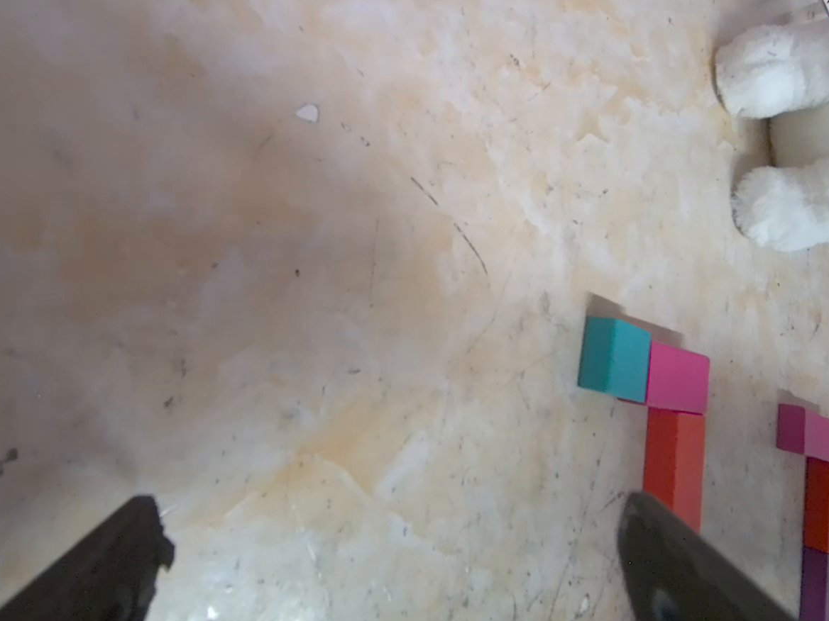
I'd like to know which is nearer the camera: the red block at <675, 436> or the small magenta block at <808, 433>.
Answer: I'd say the red block.
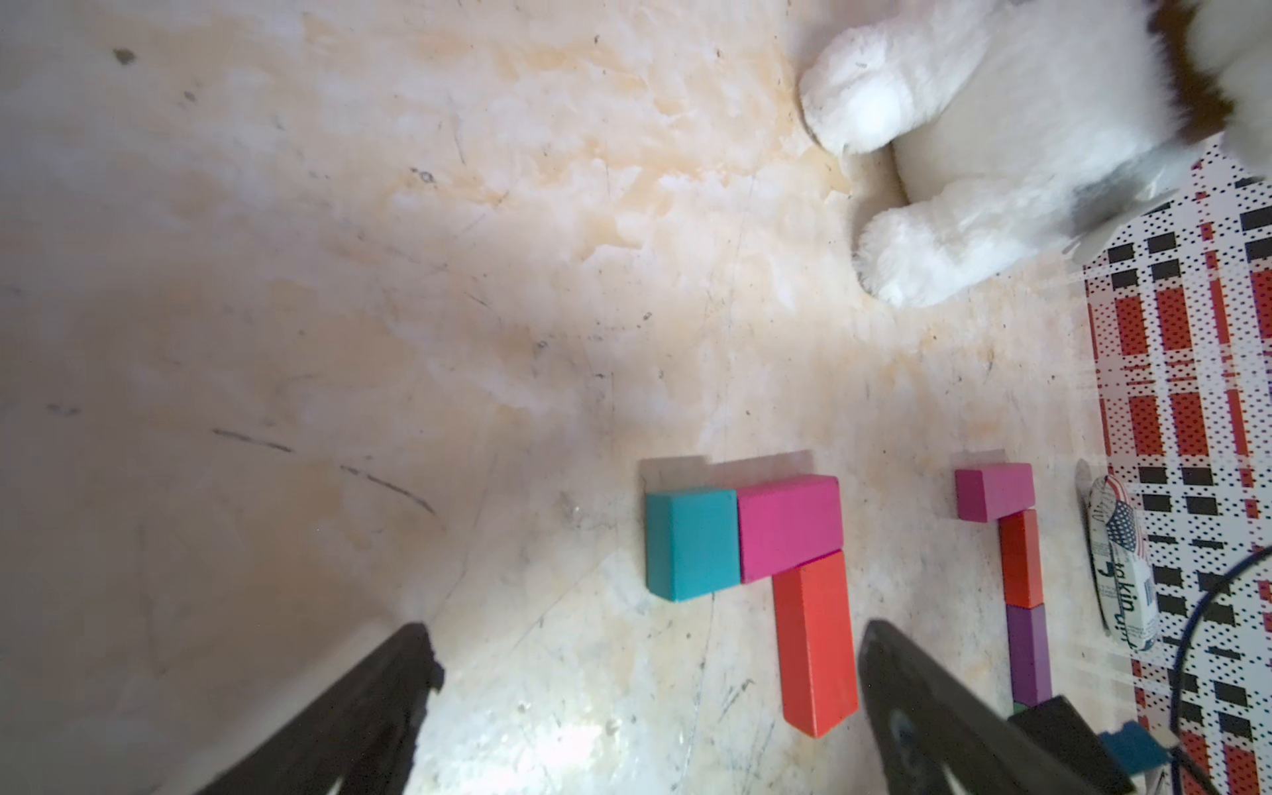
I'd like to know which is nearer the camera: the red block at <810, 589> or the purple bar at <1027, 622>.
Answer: I'd say the red block.
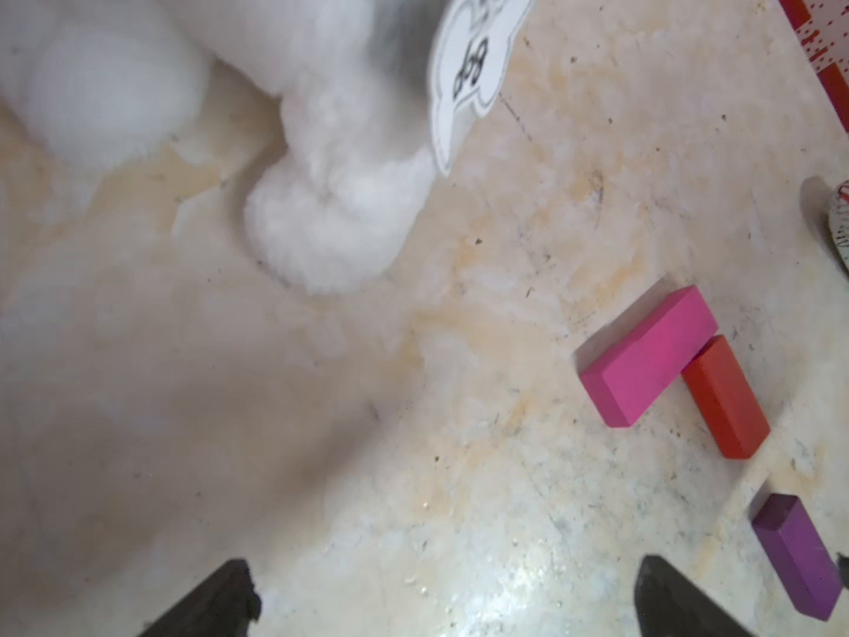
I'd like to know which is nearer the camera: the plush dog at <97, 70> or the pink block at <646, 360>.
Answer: I'd say the plush dog.
